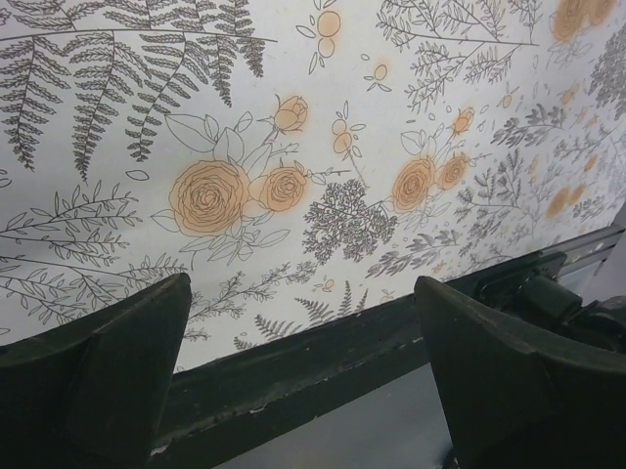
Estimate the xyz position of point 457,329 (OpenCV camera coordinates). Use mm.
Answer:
(44, 27, 110)

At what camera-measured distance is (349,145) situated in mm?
218

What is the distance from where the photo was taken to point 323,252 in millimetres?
251

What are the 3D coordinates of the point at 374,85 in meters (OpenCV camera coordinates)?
(0.037, -0.083, 0.207)

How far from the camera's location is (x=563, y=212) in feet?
1.468

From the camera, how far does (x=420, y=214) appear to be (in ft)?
0.950

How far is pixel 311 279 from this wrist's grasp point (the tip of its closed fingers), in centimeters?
10.9

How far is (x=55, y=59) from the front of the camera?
5.06 inches

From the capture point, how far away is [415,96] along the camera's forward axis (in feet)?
0.745

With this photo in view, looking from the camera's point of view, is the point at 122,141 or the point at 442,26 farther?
the point at 442,26

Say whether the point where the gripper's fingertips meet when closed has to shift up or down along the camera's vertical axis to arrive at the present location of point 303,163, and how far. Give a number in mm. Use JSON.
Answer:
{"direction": "up", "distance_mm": 58}

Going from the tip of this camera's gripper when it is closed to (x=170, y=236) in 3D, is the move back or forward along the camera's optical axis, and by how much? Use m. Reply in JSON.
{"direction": "forward", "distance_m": 0.036}

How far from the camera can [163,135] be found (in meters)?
0.160

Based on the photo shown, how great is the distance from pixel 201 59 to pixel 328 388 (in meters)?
0.287

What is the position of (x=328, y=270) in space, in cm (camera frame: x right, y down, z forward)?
(1.6, 2.2, 26.2)

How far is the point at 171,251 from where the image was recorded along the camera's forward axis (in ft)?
0.620

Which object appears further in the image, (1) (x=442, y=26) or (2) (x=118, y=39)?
(1) (x=442, y=26)

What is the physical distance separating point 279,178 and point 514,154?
0.228 m

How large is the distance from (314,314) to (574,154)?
0.323m

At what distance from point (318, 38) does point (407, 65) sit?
6.3 cm

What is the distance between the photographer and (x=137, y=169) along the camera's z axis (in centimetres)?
16.1

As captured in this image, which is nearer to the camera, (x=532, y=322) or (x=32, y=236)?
(x=32, y=236)

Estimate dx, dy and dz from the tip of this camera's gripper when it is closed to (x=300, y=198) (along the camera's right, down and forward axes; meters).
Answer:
(-0.001, -0.040, 0.069)

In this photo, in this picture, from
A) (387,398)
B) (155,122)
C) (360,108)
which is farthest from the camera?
(387,398)

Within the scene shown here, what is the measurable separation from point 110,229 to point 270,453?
273 millimetres

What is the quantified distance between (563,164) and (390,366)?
27.0cm

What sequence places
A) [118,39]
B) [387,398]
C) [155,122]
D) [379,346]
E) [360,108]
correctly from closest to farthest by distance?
[118,39] → [155,122] → [360,108] → [379,346] → [387,398]
